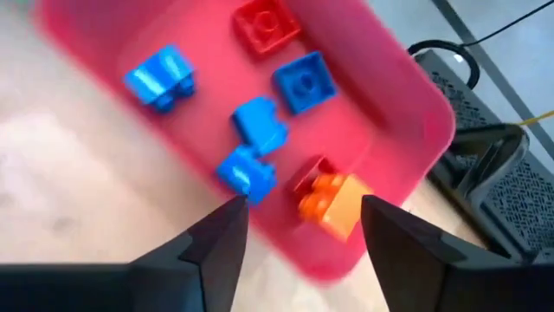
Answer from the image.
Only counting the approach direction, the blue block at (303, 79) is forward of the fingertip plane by 9cm.
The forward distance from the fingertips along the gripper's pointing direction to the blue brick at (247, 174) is 5cm.
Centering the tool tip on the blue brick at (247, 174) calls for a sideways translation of 3cm left.
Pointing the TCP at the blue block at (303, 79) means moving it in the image up.
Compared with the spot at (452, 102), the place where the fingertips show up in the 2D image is lower.
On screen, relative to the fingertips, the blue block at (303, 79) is higher.
